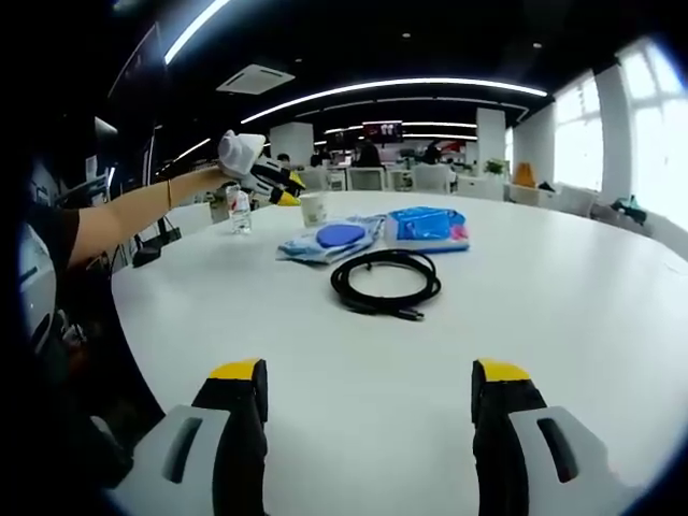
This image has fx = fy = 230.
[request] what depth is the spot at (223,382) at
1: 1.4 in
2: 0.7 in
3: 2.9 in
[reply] 3
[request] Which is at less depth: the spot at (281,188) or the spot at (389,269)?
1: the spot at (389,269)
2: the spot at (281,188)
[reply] 1
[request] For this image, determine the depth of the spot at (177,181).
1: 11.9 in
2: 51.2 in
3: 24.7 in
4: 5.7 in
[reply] 1
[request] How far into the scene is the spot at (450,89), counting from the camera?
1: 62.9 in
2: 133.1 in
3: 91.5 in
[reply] 2
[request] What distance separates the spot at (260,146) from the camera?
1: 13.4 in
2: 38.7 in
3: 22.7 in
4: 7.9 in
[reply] 1
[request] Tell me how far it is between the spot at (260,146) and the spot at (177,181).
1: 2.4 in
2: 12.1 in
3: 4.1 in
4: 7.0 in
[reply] 4
